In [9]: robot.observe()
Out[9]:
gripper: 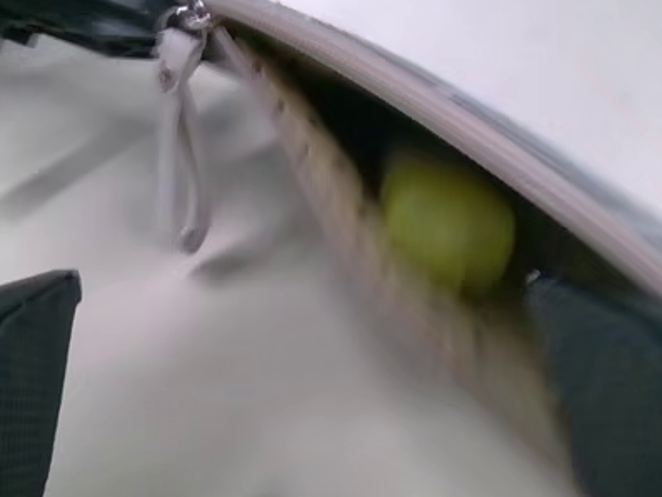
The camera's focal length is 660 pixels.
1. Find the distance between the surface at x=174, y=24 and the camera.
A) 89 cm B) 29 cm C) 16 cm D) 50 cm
C
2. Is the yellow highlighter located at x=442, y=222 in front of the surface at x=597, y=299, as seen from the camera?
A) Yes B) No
B
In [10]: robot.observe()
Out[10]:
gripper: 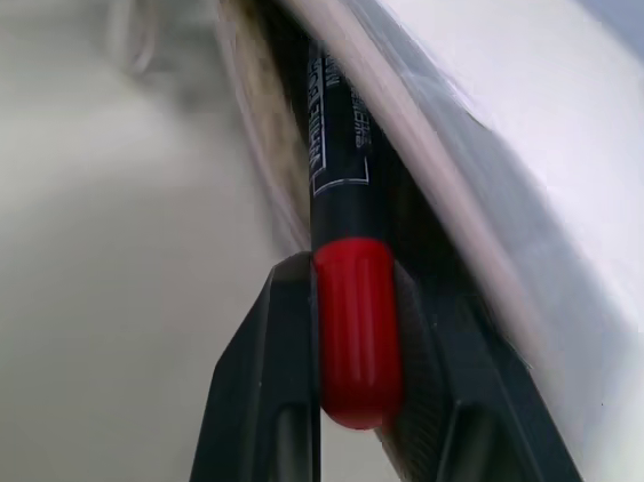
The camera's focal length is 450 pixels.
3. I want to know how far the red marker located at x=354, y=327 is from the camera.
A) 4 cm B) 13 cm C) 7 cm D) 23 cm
C
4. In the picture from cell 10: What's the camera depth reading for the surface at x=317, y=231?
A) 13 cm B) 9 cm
B
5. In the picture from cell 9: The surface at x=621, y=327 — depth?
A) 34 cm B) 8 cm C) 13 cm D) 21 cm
B
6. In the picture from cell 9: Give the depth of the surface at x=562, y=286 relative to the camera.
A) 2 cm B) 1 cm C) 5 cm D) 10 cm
D
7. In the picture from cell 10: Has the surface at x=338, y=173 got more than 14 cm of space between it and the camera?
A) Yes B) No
B
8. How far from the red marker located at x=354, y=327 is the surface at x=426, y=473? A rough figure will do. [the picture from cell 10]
2 cm
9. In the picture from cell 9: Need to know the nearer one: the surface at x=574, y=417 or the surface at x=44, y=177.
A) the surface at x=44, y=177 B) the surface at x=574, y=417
B
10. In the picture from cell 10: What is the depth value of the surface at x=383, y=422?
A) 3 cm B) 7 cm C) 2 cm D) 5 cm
B
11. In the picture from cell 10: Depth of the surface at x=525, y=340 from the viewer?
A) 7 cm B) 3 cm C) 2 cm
A
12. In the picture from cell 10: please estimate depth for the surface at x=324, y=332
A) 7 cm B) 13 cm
A
